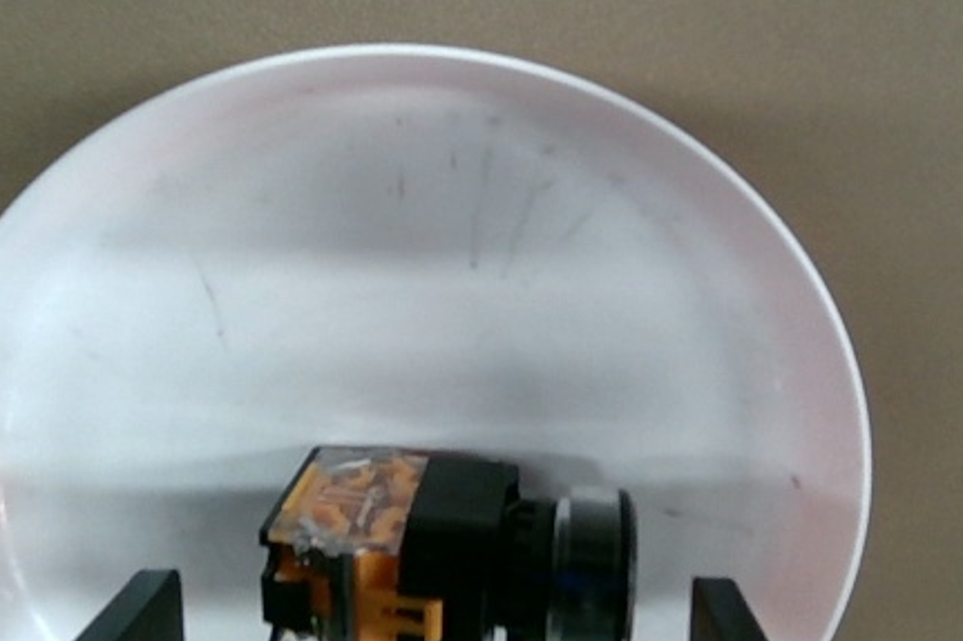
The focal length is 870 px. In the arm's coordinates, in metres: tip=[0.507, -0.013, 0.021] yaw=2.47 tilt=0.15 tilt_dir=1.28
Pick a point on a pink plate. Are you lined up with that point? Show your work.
Pink plate: at (117, 302)
Spot straight below the gripper: (444, 597)
Offset right in the picture ~ -0.062 m
Offset up in the picture ~ 0.053 m
Picture right, in the arm's axes = (cos(yaw), sin(yaw)) = (cos(2.47), sin(2.47)) = (-0.783, 0.622)
Picture up, in the arm's axes = (-sin(yaw), cos(yaw)) = (-0.622, -0.783)
Move = offset right * picture right + offset up * picture up = -0.062 * (-0.783, 0.622) + 0.053 * (-0.622, -0.783) = (0.016, -0.080) m
Goal = tip + move = (0.507, -0.013) + (0.016, -0.080) = (0.523, -0.093) m
Length of the move = sqrt(0.016**2 + (-0.080)**2) = 0.082 m
Lined up (within 0.02 m)? 0.082 >= 0.02, so no
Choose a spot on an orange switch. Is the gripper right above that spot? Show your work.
Orange switch: at (443, 561)
Spot straight below the gripper: (444, 597)
Offset right in the picture ~ 0.001 m
Offset up in the picture ~ 0.012 m
Picture right, in the arm's axes = (cos(yaw), sin(yaw)) = (cos(2.47), sin(2.47)) = (-0.783, 0.622)
Picture up, in the arm's axes = (-sin(yaw), cos(yaw)) = (-0.622, -0.783)
Move = offset right * picture right + offset up * picture up = 0.001 * (-0.783, 0.622) + 0.012 * (-0.622, -0.783) = (-0.008, -0.009) m
Goal = tip + move = (0.507, -0.013) + (-0.008, -0.009) = (0.499, -0.022) m
Length of the move = sqrt((-0.008)**2 + (-0.009)**2) = 0.012 m
Lined up (within 0.02 m)? 0.012 < 0.02, so yes
